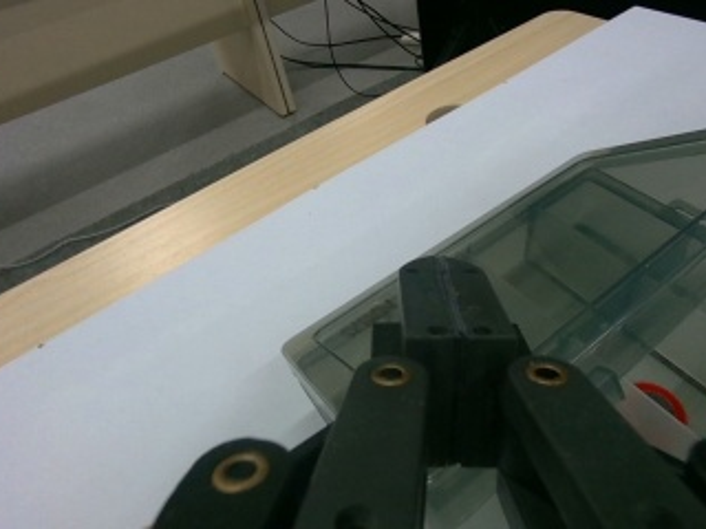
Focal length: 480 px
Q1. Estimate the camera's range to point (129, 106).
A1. Around 204.2 centimetres

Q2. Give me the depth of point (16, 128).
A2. Around 205.5 centimetres

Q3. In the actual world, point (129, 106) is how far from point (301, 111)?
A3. Around 76.6 centimetres

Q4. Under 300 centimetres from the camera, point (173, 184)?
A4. Yes

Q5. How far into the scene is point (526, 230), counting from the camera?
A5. Around 24.8 centimetres

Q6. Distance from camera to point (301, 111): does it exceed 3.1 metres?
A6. No

